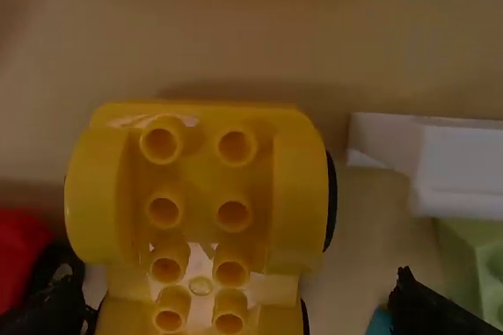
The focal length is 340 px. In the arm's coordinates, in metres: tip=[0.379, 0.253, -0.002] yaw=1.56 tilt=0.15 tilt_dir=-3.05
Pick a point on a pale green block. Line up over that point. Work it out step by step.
Pale green block: pixel (473, 245)
Where the gripper would land: (235, 296)
Offset right in the image ≈ 0.063 m
Offset up in the image ≈ 0.016 m
Image right, in the arm's axes = (cos(yaw), sin(yaw)) = (cos(1.56), sin(1.56)) = (0.011, 1.000)
Image up, in the arm's axes = (-sin(yaw), cos(yaw)) = (-1.000, 0.011)
Move = offset right * image right + offset up * image up = 0.063 * (0.011, 1.000) + 0.016 * (-1.000, 0.011) = (-0.015, 0.063) m
New position = tip + move = (0.379, 0.253) + (-0.015, 0.063) = (0.364, 0.316) m
Length of the move = sqrt((-0.015)^2 + 0.063^2) = 0.065 m
Lined up before the move (within 0.02 m)? 0.065 >= 0.02, so no
